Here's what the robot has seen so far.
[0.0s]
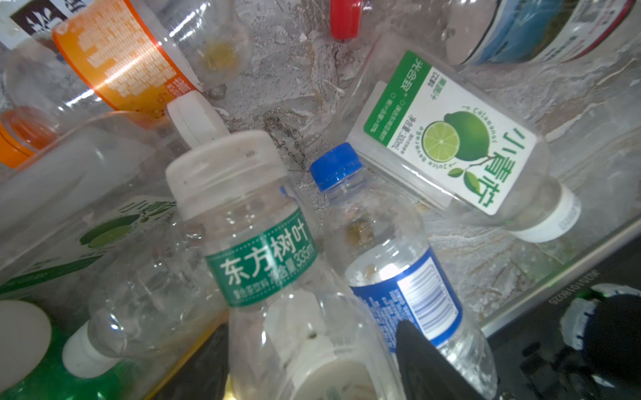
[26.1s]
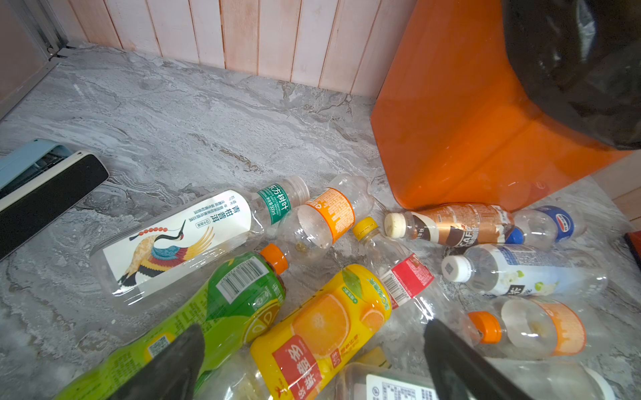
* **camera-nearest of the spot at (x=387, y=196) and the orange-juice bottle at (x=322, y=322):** The orange-juice bottle at (x=322, y=322)
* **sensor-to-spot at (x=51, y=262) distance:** 22 cm
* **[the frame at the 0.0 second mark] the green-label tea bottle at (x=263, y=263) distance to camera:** 7 cm
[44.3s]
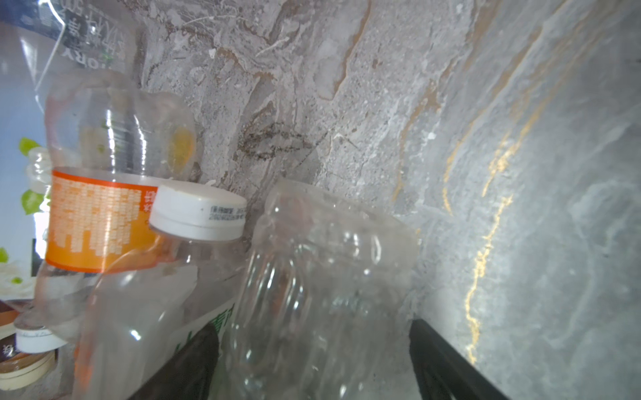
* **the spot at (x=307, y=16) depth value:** 13 cm
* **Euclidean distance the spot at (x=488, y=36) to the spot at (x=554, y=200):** 7 cm
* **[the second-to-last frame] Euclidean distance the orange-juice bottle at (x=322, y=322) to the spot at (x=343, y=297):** 3 cm
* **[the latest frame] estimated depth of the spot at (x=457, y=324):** 11 cm
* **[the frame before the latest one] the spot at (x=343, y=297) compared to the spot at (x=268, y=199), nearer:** The spot at (x=343, y=297)
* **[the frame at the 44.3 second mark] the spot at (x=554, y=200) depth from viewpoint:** 9 cm
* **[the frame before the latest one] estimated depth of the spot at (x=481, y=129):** 23 cm
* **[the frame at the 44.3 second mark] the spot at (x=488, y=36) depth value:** 10 cm
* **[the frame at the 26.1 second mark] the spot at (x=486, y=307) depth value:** 28 cm
